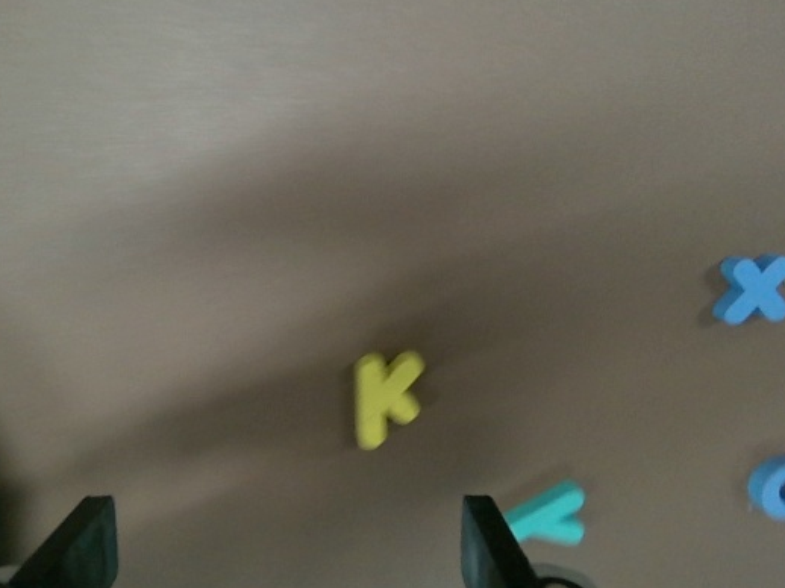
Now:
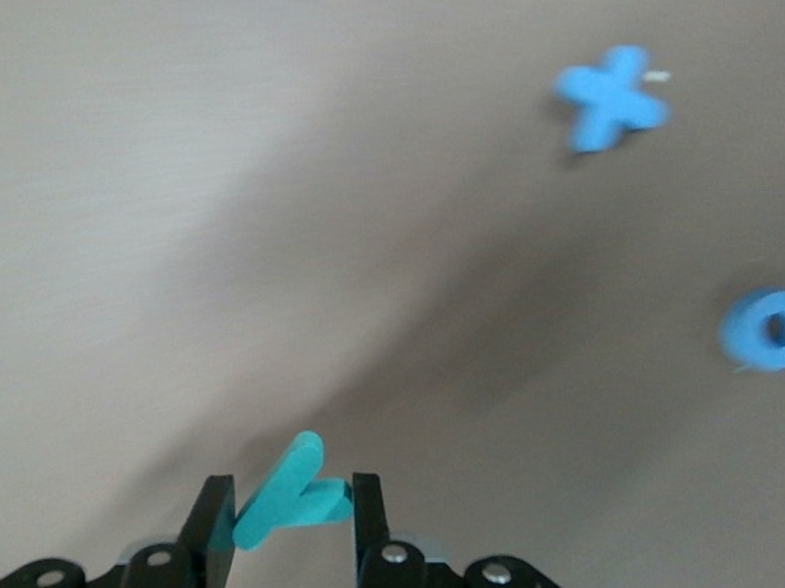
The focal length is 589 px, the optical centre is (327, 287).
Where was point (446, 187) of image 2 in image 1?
[614, 308]
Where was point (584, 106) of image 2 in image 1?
[736, 288]
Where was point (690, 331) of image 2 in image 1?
[729, 469]
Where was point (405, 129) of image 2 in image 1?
[605, 255]
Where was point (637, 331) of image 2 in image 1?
[695, 457]
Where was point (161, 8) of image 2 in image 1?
[468, 90]
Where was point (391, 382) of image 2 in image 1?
[510, 438]
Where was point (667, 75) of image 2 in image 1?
out of view
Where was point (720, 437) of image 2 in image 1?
[715, 550]
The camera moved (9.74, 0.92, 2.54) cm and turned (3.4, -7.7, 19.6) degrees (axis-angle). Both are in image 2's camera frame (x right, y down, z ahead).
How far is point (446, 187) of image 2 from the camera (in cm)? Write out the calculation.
In image 1: (614, 308)
Lens distortion: small
Corrected for the turn = (614, 308) rotated by (-3.4, 7.7, -19.6) degrees = (713, 226)
Disparity in x = 713 - 446 = 267 px
Pixels from centre = 713 - 327 = 386 px
Depth = (focal length × move right - pixels from centre × move ahead) / disparity = (589 × 9.74 - 386 × 2.54) / 267 = (5736.86 - 980.44) / 267 = 4756.42 / 267 = 17.8 cm
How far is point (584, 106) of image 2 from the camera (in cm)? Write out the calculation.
In image 1: (736, 288)
Lens distortion: small
Corrected for the turn = (736, 288) rotated by (-3.4, 7.7, -19.6) degrees = (841, 158)
Disparity in x = 841 - 584 = 257 px
Pixels from centre = 841 - 327 = 514 px
Depth = (focal length × move right - pixels from centre × move ahead) / disparity = (589 × 9.74 - 514 × 2.54) / 257 = (5736.86 - 1305.56) / 257 = 4431.3 / 257 = 17.2 cm
